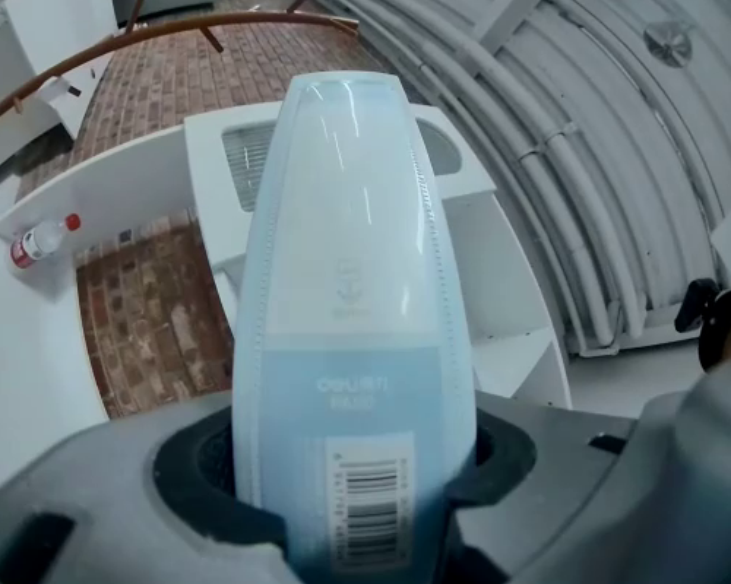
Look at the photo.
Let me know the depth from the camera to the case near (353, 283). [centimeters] The camera is 8 centimeters from the case near (353, 283).
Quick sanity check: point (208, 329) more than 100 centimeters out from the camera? No
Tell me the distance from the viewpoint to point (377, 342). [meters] 0.08 meters from the camera.
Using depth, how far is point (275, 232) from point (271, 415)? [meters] Approximately 0.07 meters.
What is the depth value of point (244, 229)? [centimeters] I'd say 25 centimeters.
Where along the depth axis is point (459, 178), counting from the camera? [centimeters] The depth is 43 centimeters.
